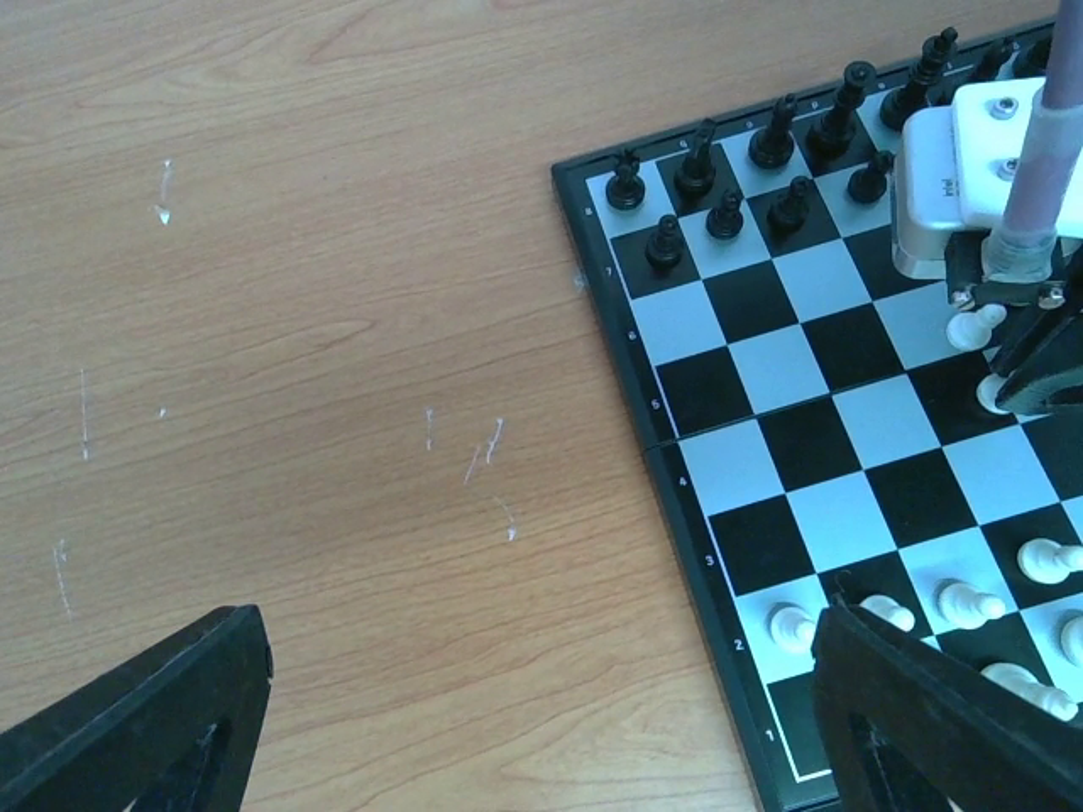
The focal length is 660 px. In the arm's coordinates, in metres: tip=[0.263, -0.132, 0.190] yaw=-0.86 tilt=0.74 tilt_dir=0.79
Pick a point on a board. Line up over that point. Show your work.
Board: pixel (830, 464)
Where the gripper would land: (576, 629)
Offset right in the picture ≈ 0.100 m
Offset up in the picture ≈ 0.061 m
Picture right, in the arm's axes = (cos(yaw), sin(yaw)) = (cos(-0.86), sin(-0.86)) = (0.652, -0.758)
Picture up, in the arm's axes = (-sin(yaw), cos(yaw)) = (0.758, 0.652)
Move = offset right * picture right + offset up * picture up = 0.100 * (0.652, -0.758) + 0.061 * (0.758, 0.652) = (0.111, -0.036) m
Target = tip + move = (0.263, -0.132) + (0.111, -0.036) = (0.374, -0.168) m
Distance to move = sqrt(0.111^2 + (-0.036)^2) = 0.117 m
Lined up before the move (within 0.02 m)? 0.117 >= 0.02, so no
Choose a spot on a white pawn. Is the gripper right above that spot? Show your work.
White pawn: pixel (1046, 562)
Where the gripper would land: (576, 629)
Offset right in the picture ≈ 0.167 m
Offset up in the picture ≈ 0.022 m
Picture right, in the arm's axes = (cos(yaw), sin(yaw)) = (cos(-0.86), sin(-0.86)) = (0.652, -0.758)
Picture up, in the arm's axes = (-sin(yaw), cos(yaw)) = (0.758, 0.652)
Move = offset right * picture right + offset up * picture up = 0.167 * (0.652, -0.758) + 0.022 * (0.758, 0.652) = (0.126, -0.112) m
Target = tip + move = (0.263, -0.132) + (0.126, -0.112) = (0.389, -0.244) m
Distance to move = sqrt(0.126^2 + (-0.112)^2) = 0.169 m
Lined up (within 0.02 m)? 0.169 >= 0.02, so no
